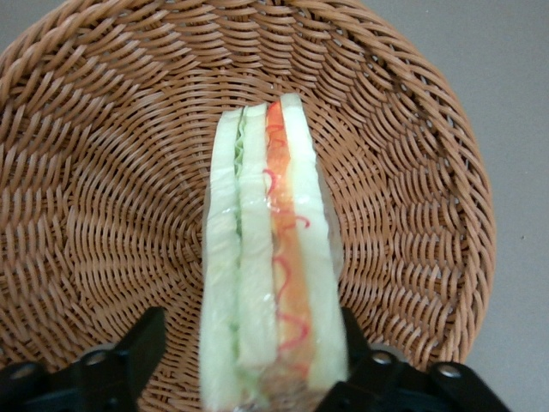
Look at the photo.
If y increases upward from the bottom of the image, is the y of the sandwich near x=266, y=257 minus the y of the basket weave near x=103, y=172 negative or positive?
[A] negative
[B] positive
A

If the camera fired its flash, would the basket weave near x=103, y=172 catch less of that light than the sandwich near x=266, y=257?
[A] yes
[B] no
A

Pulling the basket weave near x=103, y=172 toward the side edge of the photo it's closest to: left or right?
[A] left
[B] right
A

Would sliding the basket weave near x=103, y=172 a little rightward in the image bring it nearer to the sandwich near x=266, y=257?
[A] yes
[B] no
A

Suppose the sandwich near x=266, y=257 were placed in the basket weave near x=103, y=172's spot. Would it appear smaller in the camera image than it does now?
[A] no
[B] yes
B

